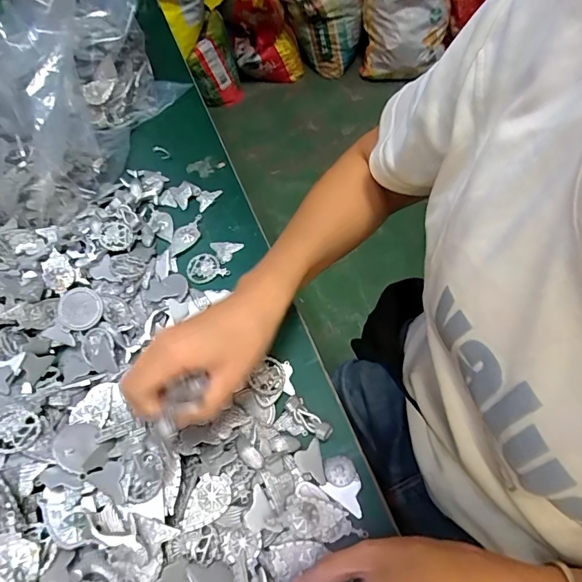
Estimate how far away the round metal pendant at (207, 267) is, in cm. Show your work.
Edges: (186, 275), (220, 262)
True span ≈ 3.8 cm
Span in the image = √((220 − 186)² + (275 − 262)²) = 36 px
Focal length ≈ 430 px
Distance = focal length × true span / span in the image = 430 × 3.8 / 36 = 45.4 cm
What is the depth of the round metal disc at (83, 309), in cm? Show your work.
Edges: (57, 309), (103, 309)
True span ≈ 4.4 cm
Span in the image = 103 − 57 = 46 px
Distance = focal length × true span / span in the image = 430 × 4.4 / 46 = 41.1 cm
